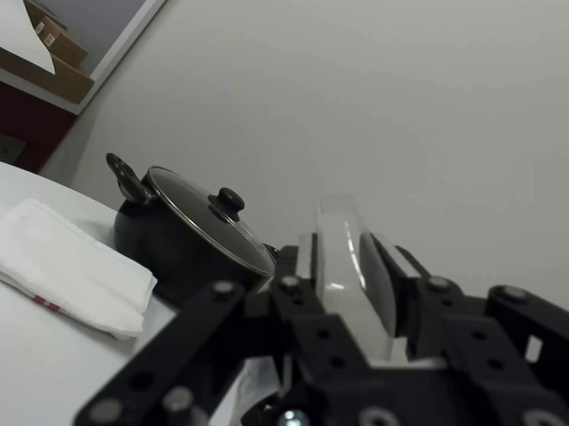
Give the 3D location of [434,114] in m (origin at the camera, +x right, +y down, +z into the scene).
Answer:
(0.296, -0.196, 0.883)

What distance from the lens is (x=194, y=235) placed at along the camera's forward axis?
20.50 inches

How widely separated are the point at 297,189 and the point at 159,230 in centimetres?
48.3

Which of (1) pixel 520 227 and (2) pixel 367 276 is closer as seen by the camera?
(2) pixel 367 276

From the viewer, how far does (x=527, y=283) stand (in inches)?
31.23

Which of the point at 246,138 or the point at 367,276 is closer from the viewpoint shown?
the point at 367,276

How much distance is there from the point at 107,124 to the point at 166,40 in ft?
0.94

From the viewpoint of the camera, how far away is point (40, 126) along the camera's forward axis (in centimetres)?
103.3

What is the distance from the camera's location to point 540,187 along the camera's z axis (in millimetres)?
801

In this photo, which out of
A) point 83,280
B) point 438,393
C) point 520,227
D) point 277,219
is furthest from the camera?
point 277,219

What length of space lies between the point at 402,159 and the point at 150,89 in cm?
69.3

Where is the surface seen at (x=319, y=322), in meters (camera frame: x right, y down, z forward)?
(0.008, 0.026, 0.103)

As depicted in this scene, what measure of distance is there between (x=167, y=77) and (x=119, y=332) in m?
0.88

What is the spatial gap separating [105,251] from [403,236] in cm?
59.1

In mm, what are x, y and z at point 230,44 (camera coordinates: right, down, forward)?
(-134, -420, 1076)

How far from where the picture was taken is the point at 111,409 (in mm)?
81

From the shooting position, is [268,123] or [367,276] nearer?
[367,276]

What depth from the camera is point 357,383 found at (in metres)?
0.09

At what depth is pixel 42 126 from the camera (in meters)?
1.04

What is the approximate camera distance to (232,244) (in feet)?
1.84

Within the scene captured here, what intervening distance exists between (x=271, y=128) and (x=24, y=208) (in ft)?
2.10

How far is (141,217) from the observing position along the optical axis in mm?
550

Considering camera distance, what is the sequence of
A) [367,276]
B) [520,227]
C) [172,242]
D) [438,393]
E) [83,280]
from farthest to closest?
1. [520,227]
2. [172,242]
3. [83,280]
4. [367,276]
5. [438,393]
